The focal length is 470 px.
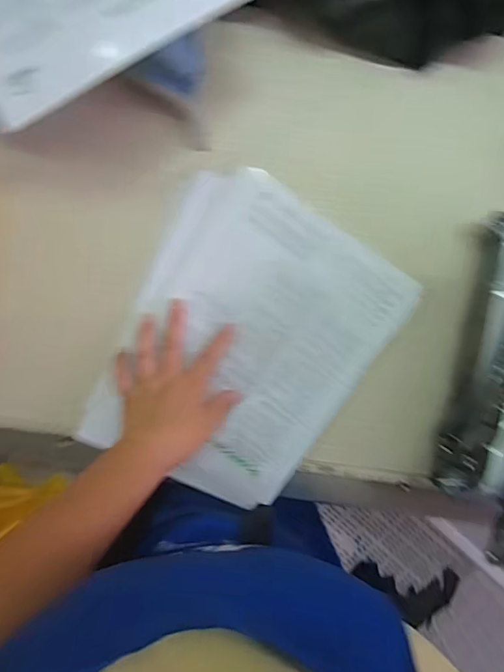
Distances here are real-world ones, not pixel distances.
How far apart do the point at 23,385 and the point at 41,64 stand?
308 millimetres

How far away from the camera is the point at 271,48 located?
45.8cm

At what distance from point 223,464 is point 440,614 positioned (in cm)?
138.2

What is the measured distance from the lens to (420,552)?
1.45 meters

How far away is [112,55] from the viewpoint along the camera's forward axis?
0.36 meters

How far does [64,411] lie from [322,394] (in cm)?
27.8

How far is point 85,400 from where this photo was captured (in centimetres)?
50.4

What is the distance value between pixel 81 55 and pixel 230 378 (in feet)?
1.02

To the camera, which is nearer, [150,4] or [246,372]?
[150,4]

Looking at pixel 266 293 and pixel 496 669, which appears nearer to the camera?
pixel 266 293

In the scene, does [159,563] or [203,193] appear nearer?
[159,563]

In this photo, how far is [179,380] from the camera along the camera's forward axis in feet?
1.51

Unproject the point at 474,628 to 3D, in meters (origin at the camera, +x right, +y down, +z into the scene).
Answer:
(0.658, 0.864, 1.376)

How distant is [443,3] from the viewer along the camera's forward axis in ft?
1.39

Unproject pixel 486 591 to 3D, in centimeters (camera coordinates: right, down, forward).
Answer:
(68.9, 75.3, 137.0)

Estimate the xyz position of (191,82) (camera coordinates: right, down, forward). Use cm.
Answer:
(-5.7, -23.8, 43.7)

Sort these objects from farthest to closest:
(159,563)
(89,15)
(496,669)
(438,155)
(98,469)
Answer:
(496,669) > (438,155) > (98,469) > (89,15) > (159,563)

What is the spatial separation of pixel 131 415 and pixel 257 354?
141mm

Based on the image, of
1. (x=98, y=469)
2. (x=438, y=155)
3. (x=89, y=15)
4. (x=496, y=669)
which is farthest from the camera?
(x=496, y=669)

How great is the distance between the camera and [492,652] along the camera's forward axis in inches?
51.85

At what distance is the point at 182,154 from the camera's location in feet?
1.57

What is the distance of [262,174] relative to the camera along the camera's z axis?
457 mm

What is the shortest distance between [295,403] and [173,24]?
0.36 metres
